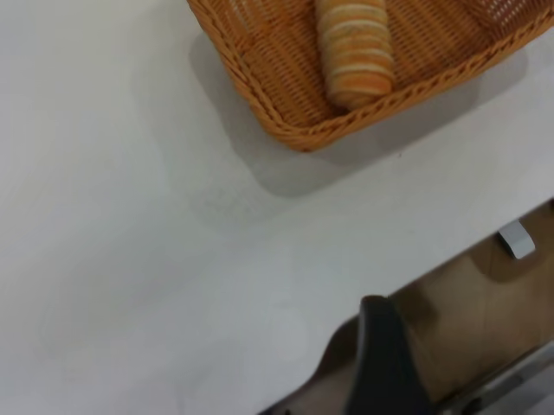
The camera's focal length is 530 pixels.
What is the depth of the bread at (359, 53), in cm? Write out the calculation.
Actual size ≈ 6.3 cm
Edge pixels: (320, 56), (392, 51)
Size in the image = sqrt((392 - 320)^2 + (56 - 51)^2) = 72 px
Depth = focal length * actual size / size in the image = 530 * 6.3 / 72 = 46.4 cm
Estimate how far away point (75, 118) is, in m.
0.487
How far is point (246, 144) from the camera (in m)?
0.482
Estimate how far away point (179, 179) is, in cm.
46.7
